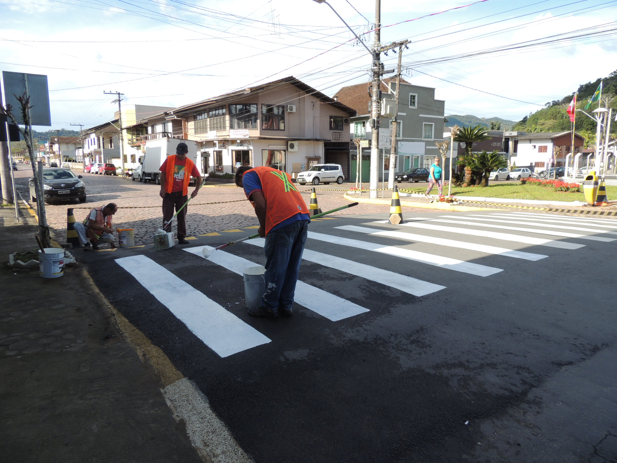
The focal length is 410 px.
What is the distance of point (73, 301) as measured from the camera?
16.7 feet

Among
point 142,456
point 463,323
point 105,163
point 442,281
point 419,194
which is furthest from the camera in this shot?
point 105,163

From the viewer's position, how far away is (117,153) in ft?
243

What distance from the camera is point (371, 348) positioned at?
3787 mm

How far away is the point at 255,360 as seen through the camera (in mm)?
3592

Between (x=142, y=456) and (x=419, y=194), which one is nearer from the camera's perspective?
(x=142, y=456)

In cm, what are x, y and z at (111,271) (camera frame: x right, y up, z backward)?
(-306, -63, -641)

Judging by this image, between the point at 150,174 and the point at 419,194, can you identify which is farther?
the point at 150,174

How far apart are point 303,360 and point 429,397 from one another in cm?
109

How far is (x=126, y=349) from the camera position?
12.7 ft

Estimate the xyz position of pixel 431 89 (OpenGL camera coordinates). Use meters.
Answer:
(13.78, 15.91, -46.38)

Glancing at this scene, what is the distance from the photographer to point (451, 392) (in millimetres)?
3113

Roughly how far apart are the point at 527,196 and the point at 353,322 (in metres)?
18.3

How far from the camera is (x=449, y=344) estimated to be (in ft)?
12.7

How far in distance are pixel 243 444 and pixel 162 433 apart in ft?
1.85

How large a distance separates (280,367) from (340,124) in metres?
39.5

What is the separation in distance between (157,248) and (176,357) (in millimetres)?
4499

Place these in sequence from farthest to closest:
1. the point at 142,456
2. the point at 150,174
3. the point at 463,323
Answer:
the point at 150,174 → the point at 463,323 → the point at 142,456

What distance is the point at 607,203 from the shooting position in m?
16.5

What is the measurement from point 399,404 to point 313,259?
400cm

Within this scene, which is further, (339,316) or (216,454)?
(339,316)

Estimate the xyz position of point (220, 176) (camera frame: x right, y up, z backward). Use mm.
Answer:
(-7865, 4932, -36906)

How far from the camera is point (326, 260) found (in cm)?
678
